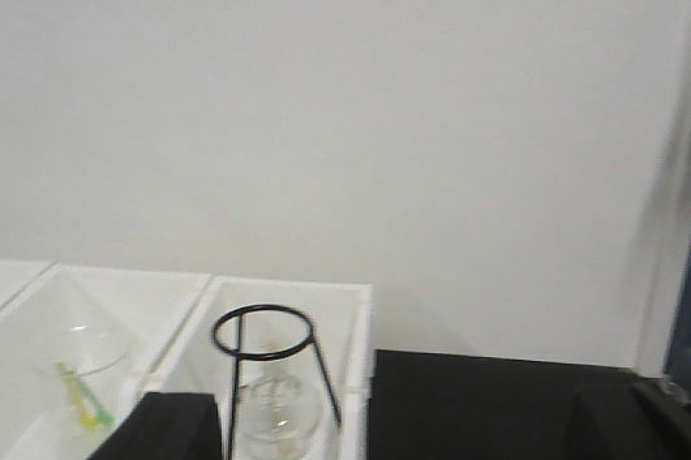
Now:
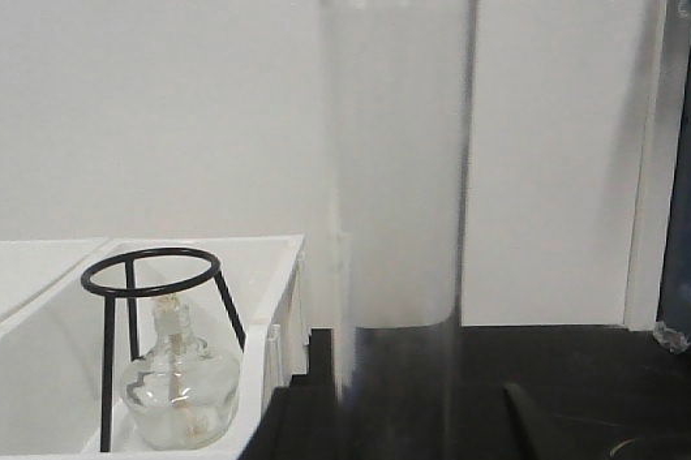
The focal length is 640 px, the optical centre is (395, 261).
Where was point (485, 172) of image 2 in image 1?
[528, 239]
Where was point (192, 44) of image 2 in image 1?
[291, 120]
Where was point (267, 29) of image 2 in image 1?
[355, 112]
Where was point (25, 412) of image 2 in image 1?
hidden
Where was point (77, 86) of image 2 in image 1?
[193, 147]
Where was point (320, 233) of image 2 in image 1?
[383, 277]
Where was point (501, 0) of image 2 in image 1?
[555, 101]
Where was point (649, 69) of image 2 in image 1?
[678, 166]
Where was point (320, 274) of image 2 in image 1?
[380, 309]
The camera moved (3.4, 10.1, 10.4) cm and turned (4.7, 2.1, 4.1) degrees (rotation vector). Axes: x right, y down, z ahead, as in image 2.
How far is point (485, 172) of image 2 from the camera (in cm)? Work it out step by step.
Same point in image 1: (528, 239)
Lens distortion: small
With the camera's turn undone = (528, 239) rotated by (-4.7, -2.1, -4.1) degrees = (504, 283)
Disparity in y = 283 − 172 = 111 px
Pixels from centre = 283 − 261 = 22 px
Depth = (focal length × move down − pixels from centre × move ahead) / disparity = (640 × 10.1 − 22 × 10.4) / 111 = (6464 − 228.8) / 111 = 6235.2 / 111 = 56.2 cm
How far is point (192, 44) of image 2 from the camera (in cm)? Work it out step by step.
Same point in image 1: (291, 120)
Lens distortion: small
With the camera's turn undone = (291, 120) rotated by (-4.7, -2.1, -4.1) degrees = (261, 182)
Disparity in y = 182 − 44 = 138 px
Pixels from centre = 182 − 261 = -79 px
Depth = (focal length × move down − pixels from centre × move ahead) / disparity = (640 × 10.1 − (-79) × 10.4) / 138 = (6464 − (-821.6)) / 138 = 7285.6 / 138 = 52.8 cm
